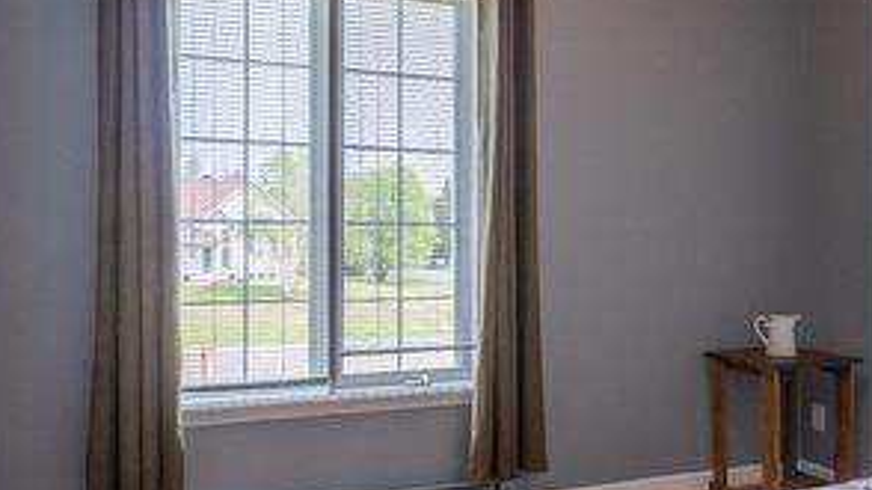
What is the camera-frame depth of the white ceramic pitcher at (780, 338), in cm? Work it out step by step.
Edge pixels: (753, 319), (801, 319)
Real span parallel to the image plane ≈ 20.2 cm
Span in the image = 801 - 753 = 48 px
Focal length ≈ 770 px
Depth = focal length × real span / span in the image = 770 × 20.2 / 48 = 324.0 cm
